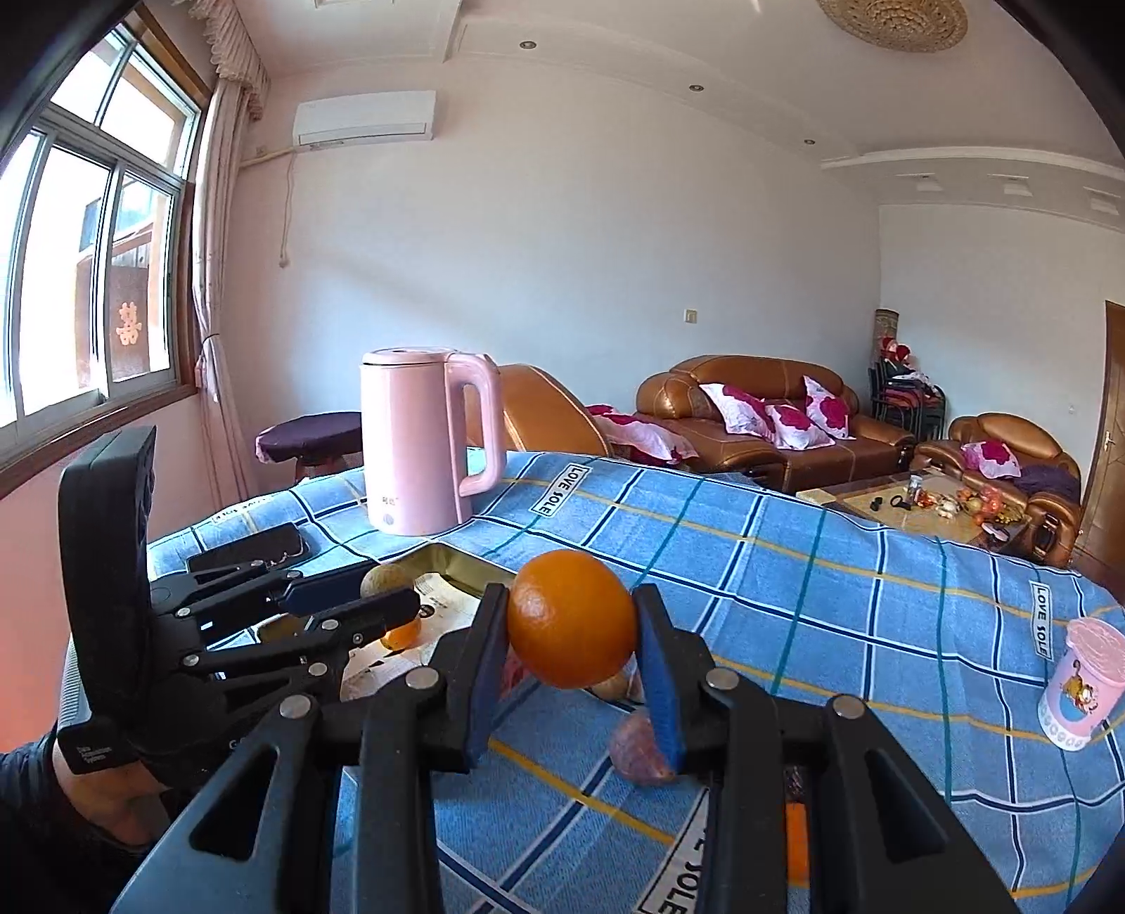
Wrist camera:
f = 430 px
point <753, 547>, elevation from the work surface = 2.4 centimetres
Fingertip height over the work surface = 15.9 centimetres
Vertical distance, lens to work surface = 24.1 centimetres
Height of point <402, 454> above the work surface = 9.2 centimetres
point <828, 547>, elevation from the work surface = 3.4 centimetres
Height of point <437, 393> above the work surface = 15.9 centimetres
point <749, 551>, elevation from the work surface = 2.1 centimetres
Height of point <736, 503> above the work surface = 4.5 centimetres
